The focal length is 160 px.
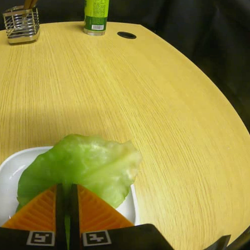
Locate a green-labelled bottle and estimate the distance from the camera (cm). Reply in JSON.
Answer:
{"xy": [96, 5], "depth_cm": 29.6}

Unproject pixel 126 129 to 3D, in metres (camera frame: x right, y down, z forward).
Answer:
(0.003, 0.007, 0.220)

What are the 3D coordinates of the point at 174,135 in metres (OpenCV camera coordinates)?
(0.076, 0.017, 0.239)

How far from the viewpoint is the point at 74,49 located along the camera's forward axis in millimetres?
313

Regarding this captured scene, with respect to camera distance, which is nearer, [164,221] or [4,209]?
[4,209]

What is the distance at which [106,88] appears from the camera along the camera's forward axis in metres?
0.258

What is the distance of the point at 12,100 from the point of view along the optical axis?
19.6 centimetres

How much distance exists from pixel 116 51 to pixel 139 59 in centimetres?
5.6

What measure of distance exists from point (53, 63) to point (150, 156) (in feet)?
0.823

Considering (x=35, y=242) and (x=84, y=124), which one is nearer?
(x=35, y=242)

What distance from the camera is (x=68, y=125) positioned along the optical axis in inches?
7.83

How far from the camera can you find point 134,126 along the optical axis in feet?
0.743

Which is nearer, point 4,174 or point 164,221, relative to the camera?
point 4,174

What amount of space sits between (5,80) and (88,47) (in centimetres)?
20.2

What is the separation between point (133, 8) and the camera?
0.576 m

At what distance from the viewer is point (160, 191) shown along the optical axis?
0.598ft

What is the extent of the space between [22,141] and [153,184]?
0.170 m

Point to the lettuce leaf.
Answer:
(80,172)

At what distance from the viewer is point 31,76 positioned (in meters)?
0.236
